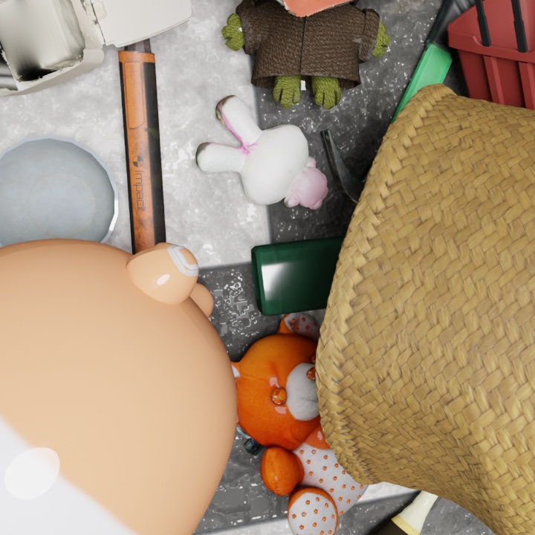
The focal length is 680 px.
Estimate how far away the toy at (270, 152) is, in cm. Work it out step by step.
Edges: (200, 144), (321, 205)
Real size: about 11.9 cm
Size in pixels = sqrt((321 - 200)^2 + (205 - 144)^2) = 136 px
Depth = focal length * real size / size in pixels = 680 * 11.9 / 136 = 59.5 cm
